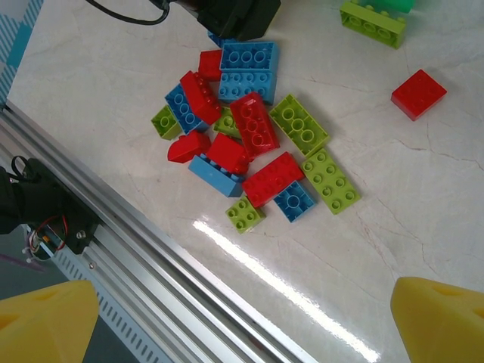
To get the lime green brick at pixel <321, 170> more centred, should the arm rotate the camera a bit left? No
Rotate the picture so its right edge becomes the top. Is the small red plastic brick at pixel <420, 92> now below or above the blue brick at pixel <295, 200>? Above
Is a rightward move in the image the correct choice for getting from the small red plastic brick at pixel <420, 92> to the blue brick at pixel <295, 200>? No
